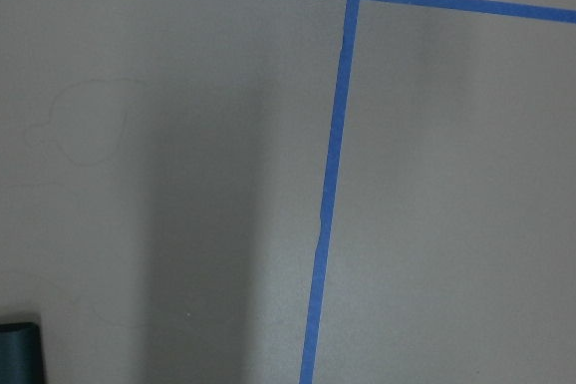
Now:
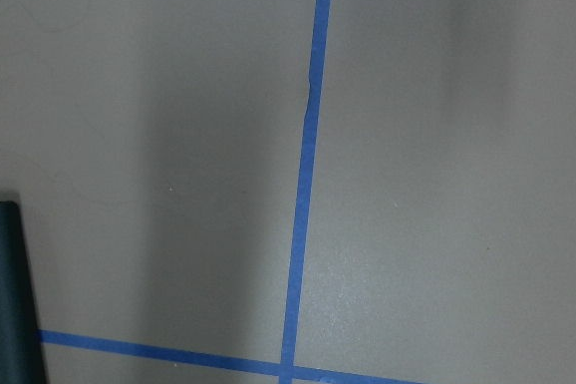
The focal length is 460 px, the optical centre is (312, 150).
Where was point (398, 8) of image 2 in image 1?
[400, 159]
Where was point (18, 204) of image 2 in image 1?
[39, 326]
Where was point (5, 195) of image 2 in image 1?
[25, 317]
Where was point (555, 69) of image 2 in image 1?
[536, 216]
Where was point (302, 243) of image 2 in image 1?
[310, 367]
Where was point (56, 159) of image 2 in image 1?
[78, 283]
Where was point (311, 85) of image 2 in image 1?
[322, 223]
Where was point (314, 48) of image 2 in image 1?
[325, 190]
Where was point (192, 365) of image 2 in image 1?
out of view
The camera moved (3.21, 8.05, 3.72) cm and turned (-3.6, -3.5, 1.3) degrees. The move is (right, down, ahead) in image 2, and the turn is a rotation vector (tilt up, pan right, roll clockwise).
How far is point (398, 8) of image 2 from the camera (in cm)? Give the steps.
In image 1: (400, 159)
Lens distortion: small
Corrected for the turn = (400, 159) rotated by (3.6, 3.5, -1.3) degrees = (429, 128)
Parallax in y = 128 - 8 = 120 px
Pixels from centre = 128 - 150 = -22 px
Depth = (focal length * move down - pixels from centre * move ahead) / parallax = (460 * 8.05 - (-22) * 3.72) / 120 = (3703 - (-81.84)) / 120 = 3784.84 / 120 = 31.5 cm
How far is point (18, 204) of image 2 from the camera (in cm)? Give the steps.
In image 1: (39, 326)
Lens distortion: small
Corrected for the turn = (39, 326) rotated by (3.6, 3.5, -1.3) degrees = (84, 294)
Parallax in y = 294 - 204 = 90 px
Pixels from centre = 294 - 150 = 144 px
Depth = (focal length * move down - pixels from centre * move ahead) / parallax = (460 * 8.05 - 144 * 3.72) / 90 = (3703 - 535.68) / 90 = 3167.32 / 90 = 35.2 cm
